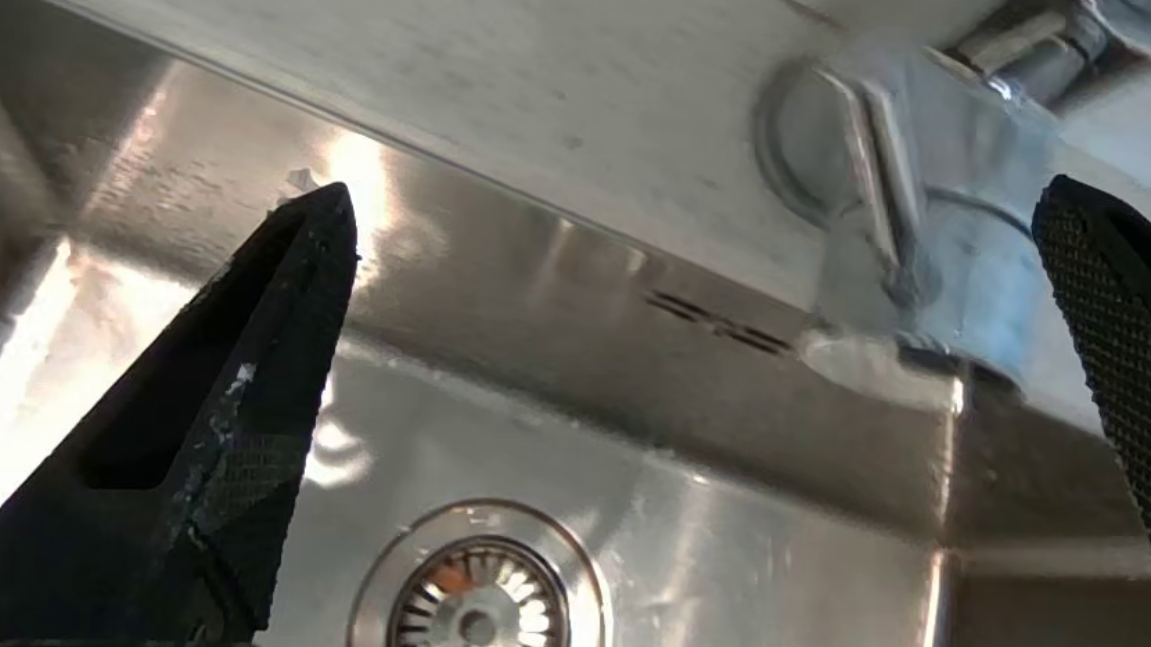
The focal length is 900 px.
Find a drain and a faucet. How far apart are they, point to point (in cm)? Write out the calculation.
Drain: pixel (477, 619), depth: about 43.1 cm
Faucet: pixel (902, 128), depth: about 19.9 cm
Gap across the image: about 24.5 cm
Depth gap = 43.1 - 19.9 = 23.2 cm
Total distance = sqrt(gap across the image^2 + depth gap^2) = sqrt(24.5^2 + 23.2^2) = 33.7 cm
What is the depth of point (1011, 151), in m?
0.201
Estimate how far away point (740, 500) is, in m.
0.495
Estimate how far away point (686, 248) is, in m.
0.276
